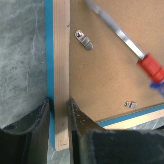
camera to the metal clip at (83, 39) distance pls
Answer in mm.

approx. 142 mm

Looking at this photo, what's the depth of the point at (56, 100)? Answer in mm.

approx. 135 mm

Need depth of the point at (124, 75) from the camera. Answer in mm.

approx. 184 mm

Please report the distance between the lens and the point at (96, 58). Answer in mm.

approx. 158 mm

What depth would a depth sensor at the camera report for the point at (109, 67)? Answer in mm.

approx. 169 mm

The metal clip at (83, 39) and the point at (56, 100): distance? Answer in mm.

approx. 63 mm

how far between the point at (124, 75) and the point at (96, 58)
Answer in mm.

approx. 47 mm

